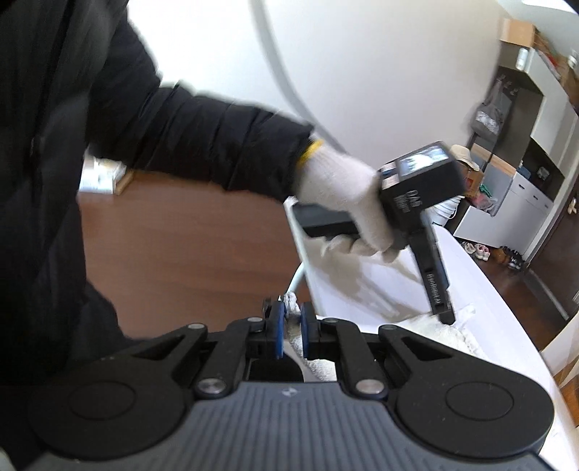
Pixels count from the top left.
From the viewpoint of this photo, the point at [457, 405] is 44mm away.
From the viewpoint of this photo, the point at [171, 114] is 235mm away.
From the viewpoint of this photo, the point at [487, 183] is 1911mm away.
From the viewpoint of this photo, the point at [489, 71] is 1405mm away.
From the viewpoint of this photo, the point at [270, 347] is 91mm away.
From the viewpoint of this photo, the point at [89, 259] is 1005mm away.
The distance between the lens and the point at [359, 309] is 259mm.
